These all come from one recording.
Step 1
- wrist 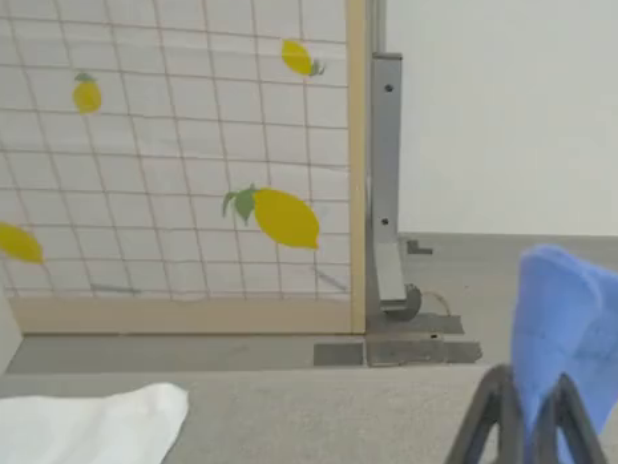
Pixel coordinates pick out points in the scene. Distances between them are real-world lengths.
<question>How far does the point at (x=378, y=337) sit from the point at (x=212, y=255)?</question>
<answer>264 mm</answer>
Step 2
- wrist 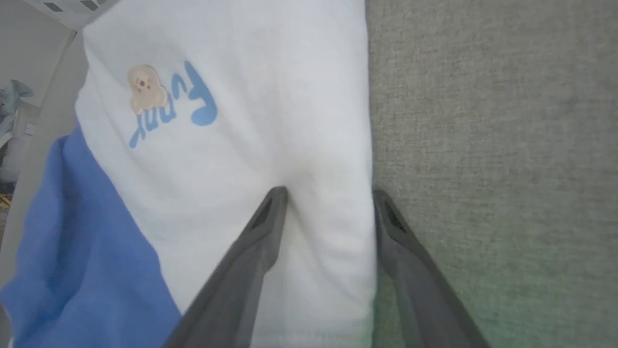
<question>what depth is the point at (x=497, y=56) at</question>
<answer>84 mm</answer>
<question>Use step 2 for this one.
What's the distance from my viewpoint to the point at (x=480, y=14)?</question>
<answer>87 mm</answer>
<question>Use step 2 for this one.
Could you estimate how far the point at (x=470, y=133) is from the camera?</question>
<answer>87 mm</answer>
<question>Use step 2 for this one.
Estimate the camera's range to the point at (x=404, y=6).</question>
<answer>99 mm</answer>
